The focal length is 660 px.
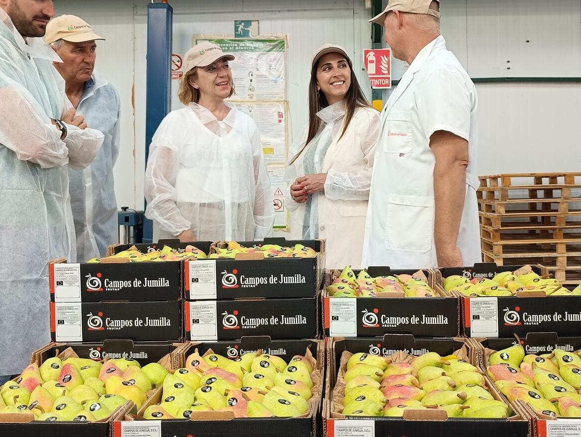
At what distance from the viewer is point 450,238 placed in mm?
2960

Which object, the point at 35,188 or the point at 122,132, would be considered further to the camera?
the point at 122,132

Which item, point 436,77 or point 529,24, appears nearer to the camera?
point 436,77

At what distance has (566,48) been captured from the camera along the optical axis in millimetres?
8331

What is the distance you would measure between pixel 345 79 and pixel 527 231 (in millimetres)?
4771

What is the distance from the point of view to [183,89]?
4400 millimetres

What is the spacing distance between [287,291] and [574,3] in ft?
25.5

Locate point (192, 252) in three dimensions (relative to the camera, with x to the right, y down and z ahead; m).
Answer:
(-0.39, 0.13, 2.68)

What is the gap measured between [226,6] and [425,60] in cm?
599

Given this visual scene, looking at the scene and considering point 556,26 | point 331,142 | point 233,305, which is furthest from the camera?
point 556,26

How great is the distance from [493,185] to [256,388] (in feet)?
22.3

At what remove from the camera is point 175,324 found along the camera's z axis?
7.31 feet

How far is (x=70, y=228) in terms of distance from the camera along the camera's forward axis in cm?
324

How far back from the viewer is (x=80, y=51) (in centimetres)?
416

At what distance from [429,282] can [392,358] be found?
25.1 inches

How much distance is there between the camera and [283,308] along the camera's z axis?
2204 mm

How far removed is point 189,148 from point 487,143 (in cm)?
542

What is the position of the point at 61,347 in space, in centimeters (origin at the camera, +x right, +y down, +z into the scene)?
(-71, 40, 210)

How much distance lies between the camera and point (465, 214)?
10.4 ft

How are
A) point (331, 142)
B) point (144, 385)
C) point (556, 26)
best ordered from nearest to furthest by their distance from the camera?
point (144, 385), point (331, 142), point (556, 26)

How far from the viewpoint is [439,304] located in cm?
207

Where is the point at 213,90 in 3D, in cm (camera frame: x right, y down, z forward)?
(-50, -84, 427)

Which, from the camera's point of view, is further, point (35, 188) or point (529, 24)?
point (529, 24)
